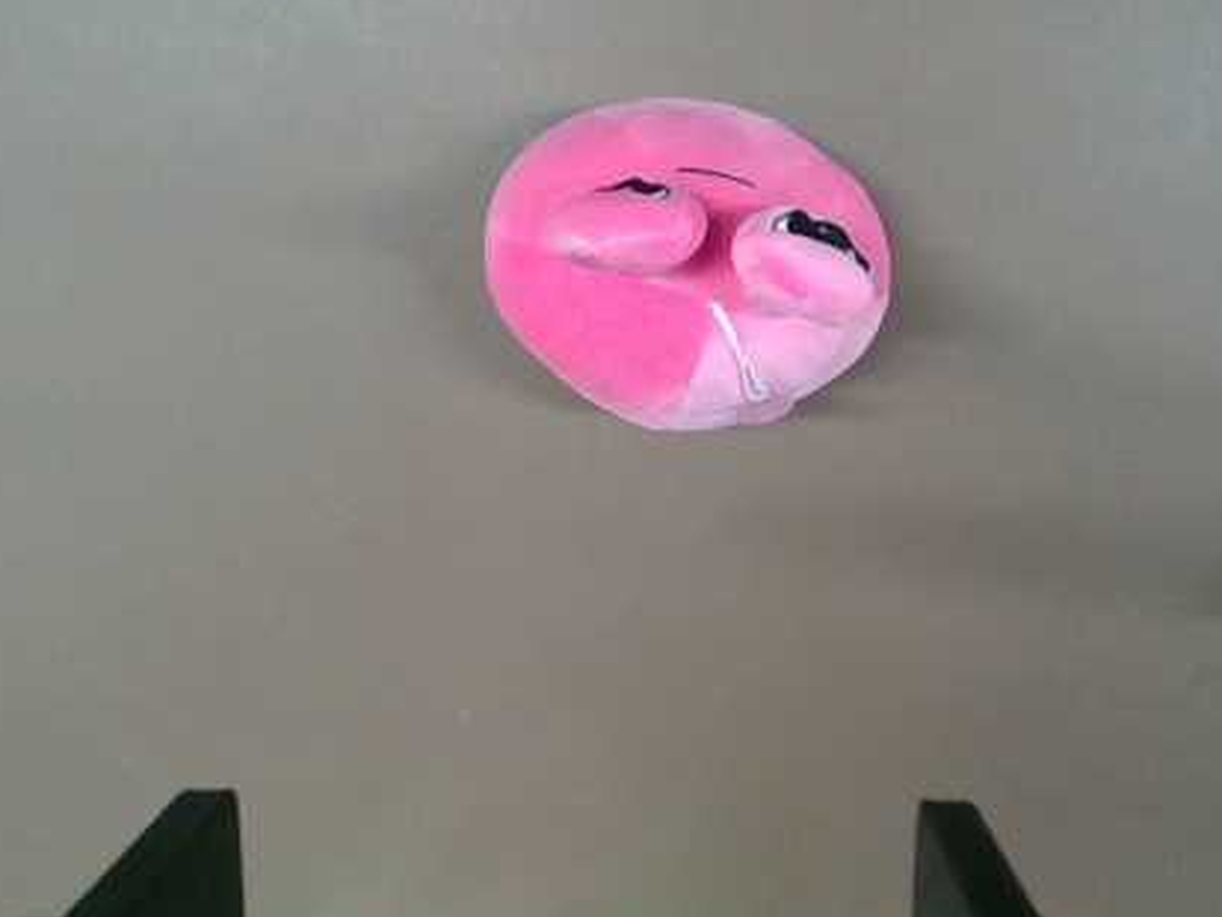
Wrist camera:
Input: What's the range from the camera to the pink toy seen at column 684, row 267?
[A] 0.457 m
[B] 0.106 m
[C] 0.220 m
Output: [A]
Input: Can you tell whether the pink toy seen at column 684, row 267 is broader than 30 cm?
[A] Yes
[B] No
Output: [B]
